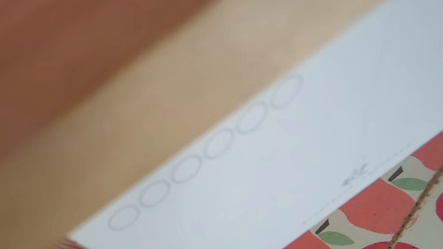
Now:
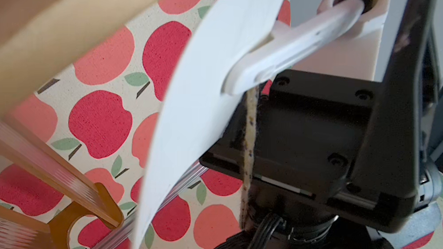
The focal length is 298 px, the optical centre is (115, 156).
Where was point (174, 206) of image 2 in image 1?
hidden
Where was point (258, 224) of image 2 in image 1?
moved
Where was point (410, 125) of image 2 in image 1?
moved
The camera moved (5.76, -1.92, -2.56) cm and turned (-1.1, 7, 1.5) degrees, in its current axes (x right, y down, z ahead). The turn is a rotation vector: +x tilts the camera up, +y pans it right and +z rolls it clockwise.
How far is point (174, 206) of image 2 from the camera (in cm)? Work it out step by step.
Match in image 1: hidden, so can't triangulate
Depth by eye ≈ 92.3 cm
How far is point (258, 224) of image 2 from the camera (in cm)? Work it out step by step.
Match in image 1: it moved, so can't triangulate
Depth by eye ≈ 18.5 cm
